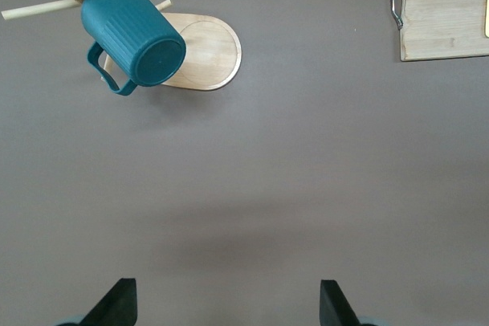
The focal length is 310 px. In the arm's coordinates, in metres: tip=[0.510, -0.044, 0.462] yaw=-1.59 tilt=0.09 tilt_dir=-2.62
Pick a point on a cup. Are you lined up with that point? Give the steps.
Cup: at (136, 39)
Where the gripper would land: (234, 161)
Error right in the image: about -0.097 m
Error up in the image: about 0.171 m
Image right, in the arm's axes = (cos(yaw), sin(yaw)) = (cos(-1.59), sin(-1.59)) = (-0.019, -1.000)
Image up, in the arm's axes = (-sin(yaw), cos(yaw)) = (1.000, -0.019)
Move = error right * image right + error up * image up = -0.097 * (-0.019, -1.000) + 0.171 * (1.000, -0.019) = (0.173, 0.094) m
New position = tip + move = (0.510, -0.044) + (0.173, 0.094) = (0.683, 0.050) m
Length of the move = sqrt(0.173^2 + 0.094^2) = 0.197 m
Lined up (within 0.02 m)? 0.197 >= 0.02, so no
